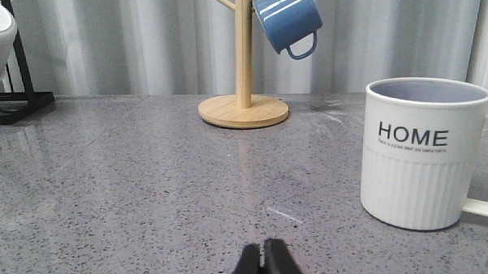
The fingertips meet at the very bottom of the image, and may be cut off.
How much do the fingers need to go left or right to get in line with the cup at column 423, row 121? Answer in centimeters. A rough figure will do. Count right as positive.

+10

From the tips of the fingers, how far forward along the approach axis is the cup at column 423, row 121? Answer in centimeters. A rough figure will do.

16

